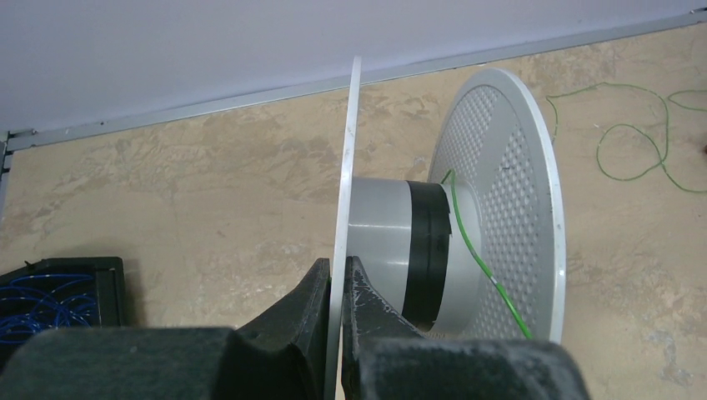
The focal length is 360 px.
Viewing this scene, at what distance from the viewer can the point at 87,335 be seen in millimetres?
33

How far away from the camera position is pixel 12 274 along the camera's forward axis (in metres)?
0.356

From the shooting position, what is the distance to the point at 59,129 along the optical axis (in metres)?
0.527

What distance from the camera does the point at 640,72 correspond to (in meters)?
0.538

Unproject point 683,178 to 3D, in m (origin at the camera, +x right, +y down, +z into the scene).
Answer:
(0.430, -0.033, 0.469)

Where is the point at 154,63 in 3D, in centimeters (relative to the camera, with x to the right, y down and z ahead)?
(-27.4, -18.7, 47.6)

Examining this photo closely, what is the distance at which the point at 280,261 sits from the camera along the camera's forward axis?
0.437 meters

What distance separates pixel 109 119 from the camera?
0.543 m

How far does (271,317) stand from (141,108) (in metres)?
0.576

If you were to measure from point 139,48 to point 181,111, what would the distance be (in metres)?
0.098

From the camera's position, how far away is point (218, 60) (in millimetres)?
494

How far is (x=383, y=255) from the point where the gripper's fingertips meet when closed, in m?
0.020

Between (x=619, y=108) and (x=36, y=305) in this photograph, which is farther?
(x=619, y=108)

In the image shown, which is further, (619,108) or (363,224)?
(619,108)

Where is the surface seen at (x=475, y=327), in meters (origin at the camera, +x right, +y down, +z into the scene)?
(0.051, 0.054, 0.156)

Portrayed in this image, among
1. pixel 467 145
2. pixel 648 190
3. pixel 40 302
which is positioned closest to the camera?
pixel 467 145

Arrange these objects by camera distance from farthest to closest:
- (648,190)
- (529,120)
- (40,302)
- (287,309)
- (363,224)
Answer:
1. (648,190)
2. (40,302)
3. (363,224)
4. (529,120)
5. (287,309)

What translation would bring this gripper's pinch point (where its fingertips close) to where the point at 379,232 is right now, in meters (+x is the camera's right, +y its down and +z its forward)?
(0.017, -0.013, 0.008)

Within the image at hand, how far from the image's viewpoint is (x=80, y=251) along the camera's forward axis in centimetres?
44.6

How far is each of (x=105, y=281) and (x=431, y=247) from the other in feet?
1.302

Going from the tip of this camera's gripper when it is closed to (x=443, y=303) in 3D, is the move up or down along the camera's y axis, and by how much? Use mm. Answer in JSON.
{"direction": "down", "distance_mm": 20}

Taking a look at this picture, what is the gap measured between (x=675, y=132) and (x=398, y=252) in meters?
0.559

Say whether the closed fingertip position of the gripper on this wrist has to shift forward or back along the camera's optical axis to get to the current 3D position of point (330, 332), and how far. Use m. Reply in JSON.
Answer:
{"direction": "back", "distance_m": 0.051}

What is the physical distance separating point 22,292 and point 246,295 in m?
0.225

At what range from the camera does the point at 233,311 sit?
1.364ft

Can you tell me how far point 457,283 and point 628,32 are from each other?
0.653m

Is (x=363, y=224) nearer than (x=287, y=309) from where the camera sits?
No
